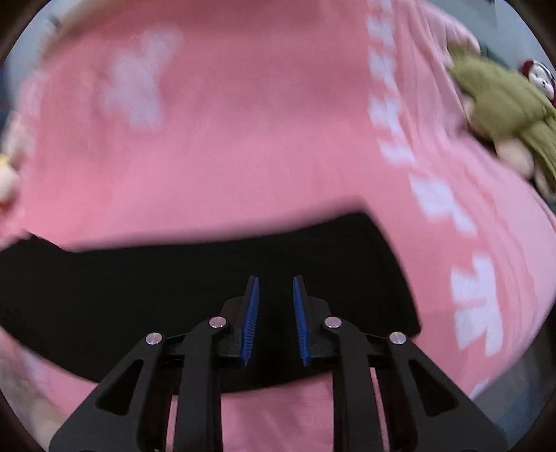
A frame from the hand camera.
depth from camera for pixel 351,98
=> 37.5 centimeters
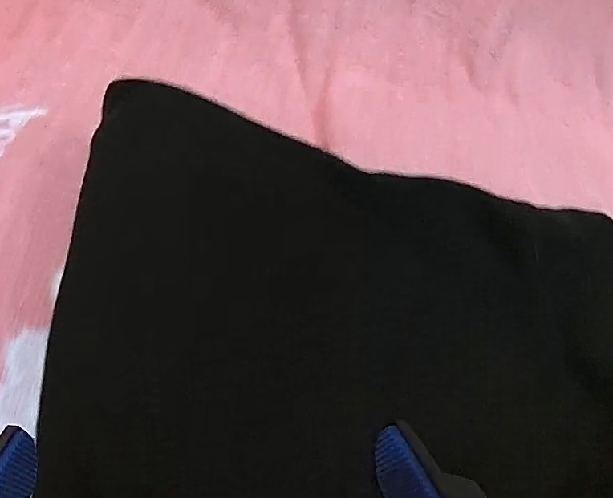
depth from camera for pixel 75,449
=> 13.9 centimeters
